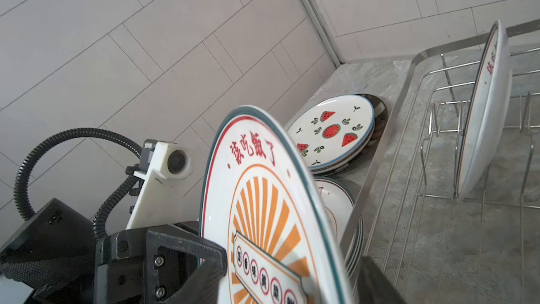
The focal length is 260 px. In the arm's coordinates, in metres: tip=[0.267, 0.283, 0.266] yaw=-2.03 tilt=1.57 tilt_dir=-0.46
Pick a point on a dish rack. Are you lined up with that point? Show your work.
Dish rack: at (537, 258)
Going straight down, the gripper lands at: (292, 289)
Offset right in the picture ≈ 0.140 m
Offset up in the picture ≈ 0.103 m
Picture right, in the arm's axes = (cos(yaw), sin(yaw)) = (cos(-2.03), sin(-2.03)) = (-0.443, -0.896)
Picture up, in the arm's axes = (-sin(yaw), cos(yaw)) = (0.896, -0.443)
Move = offset right × picture right + offset up × picture up = 0.140 × (-0.443, -0.896) + 0.103 × (0.896, -0.443) = (0.030, -0.171) m
New position = tip + move = (0.267, 0.283) + (0.030, -0.171) = (0.297, 0.112) m
Length of the move = √(0.030² + (-0.171)²) = 0.174 m
Lined up (within 0.02 m)? 0.174 ≥ 0.02, so no
